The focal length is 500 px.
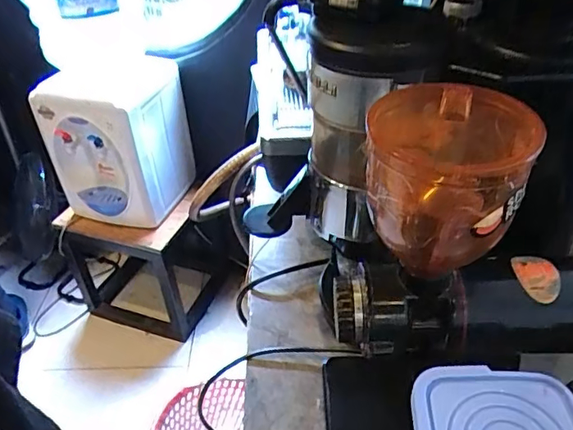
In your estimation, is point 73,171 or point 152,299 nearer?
point 73,171

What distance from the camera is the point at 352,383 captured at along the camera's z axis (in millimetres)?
543

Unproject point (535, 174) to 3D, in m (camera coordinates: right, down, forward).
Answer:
(0.223, -0.036, 0.444)

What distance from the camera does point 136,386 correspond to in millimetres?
1630

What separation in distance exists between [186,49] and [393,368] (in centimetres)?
115.0

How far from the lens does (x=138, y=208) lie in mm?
1434

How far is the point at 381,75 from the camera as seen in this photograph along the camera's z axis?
0.379 meters

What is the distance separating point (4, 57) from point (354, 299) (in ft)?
4.900

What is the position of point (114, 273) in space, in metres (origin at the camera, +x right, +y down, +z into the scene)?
(-0.686, 0.234, 1.974)

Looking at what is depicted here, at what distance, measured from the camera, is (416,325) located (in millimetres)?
398

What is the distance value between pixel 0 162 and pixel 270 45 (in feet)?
4.299

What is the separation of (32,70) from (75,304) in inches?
33.15

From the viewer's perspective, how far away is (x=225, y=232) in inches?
71.42

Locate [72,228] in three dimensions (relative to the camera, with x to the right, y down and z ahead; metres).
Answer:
(-0.655, 0.041, 1.515)

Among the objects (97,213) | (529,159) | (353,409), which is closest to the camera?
(529,159)

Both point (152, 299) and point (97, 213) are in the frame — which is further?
point (152, 299)

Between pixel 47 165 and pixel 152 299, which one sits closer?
pixel 47 165

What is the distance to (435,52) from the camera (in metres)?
0.381

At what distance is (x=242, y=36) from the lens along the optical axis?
1149 millimetres

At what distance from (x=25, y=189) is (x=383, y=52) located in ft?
5.460

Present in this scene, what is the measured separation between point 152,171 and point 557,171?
43.73 inches

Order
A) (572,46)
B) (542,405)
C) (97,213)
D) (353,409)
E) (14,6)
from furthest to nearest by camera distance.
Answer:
(97,213)
(14,6)
(353,409)
(572,46)
(542,405)

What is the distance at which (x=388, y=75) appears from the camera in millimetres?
378
